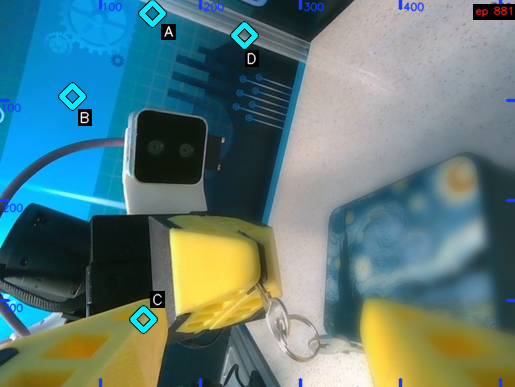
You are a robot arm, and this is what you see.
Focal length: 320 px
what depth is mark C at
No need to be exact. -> I'd say 78 mm.
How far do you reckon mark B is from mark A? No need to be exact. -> The distance is about 270 mm.
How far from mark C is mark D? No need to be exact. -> Approximately 826 mm.
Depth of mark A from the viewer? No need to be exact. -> 741 mm.
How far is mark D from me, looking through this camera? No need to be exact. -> Maybe 782 mm.
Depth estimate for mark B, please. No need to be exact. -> Depth: 707 mm.
